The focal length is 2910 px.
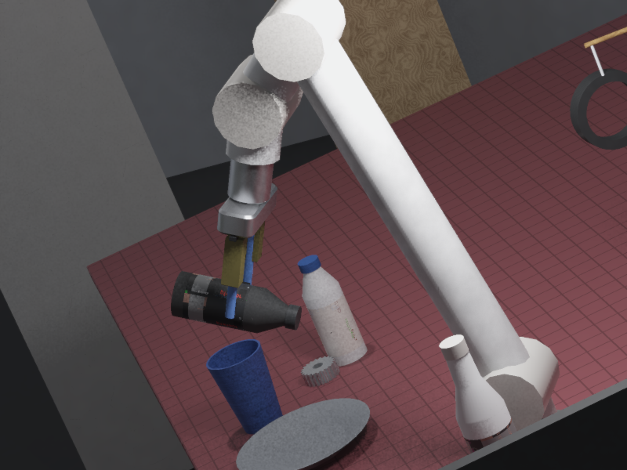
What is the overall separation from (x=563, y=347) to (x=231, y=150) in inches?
23.78

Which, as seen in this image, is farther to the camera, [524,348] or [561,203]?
[561,203]

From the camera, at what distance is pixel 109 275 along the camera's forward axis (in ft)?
15.625

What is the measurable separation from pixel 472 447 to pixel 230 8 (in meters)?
4.294

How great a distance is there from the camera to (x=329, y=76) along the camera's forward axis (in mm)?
3353

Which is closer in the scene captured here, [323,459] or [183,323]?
[323,459]

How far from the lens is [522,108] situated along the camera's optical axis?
471.4cm

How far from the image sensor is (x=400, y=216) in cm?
340.5

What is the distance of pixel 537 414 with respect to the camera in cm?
345.9

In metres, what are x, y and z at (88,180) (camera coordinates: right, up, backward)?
(-0.451, 0.109, -5.819)

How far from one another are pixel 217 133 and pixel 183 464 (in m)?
1.893

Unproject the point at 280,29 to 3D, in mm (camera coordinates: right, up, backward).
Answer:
(-38, 235, -3322)

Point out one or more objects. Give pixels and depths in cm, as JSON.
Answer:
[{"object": "cup", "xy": [246, 384], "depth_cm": 390.6}, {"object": "plate", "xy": [305, 436], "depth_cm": 386.2}]

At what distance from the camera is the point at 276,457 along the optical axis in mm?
3839

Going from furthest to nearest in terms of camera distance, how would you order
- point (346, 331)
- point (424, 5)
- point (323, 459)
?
point (424, 5) → point (346, 331) → point (323, 459)

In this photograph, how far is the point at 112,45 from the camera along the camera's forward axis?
7738 millimetres

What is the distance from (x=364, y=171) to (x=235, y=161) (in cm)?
17.0

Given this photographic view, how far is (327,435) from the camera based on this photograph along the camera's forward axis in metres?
3.835
